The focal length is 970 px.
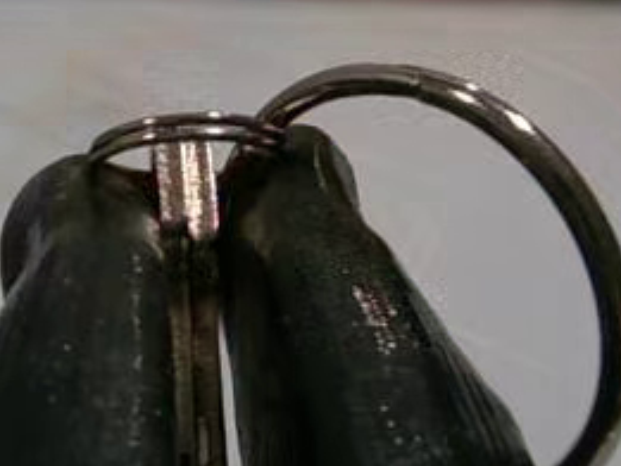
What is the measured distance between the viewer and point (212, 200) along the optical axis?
9.1 cm

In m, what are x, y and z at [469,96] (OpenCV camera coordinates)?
(0.018, -0.016, 0.115)

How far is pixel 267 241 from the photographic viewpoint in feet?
0.268

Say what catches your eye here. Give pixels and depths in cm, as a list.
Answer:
- keys (193, 307): 8.5 cm

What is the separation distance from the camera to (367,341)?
0.224 ft

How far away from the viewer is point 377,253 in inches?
3.17

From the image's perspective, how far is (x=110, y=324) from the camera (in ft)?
0.218

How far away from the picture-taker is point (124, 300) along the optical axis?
0.069m

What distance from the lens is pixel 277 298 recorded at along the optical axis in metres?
0.076

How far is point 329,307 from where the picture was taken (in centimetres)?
7.2
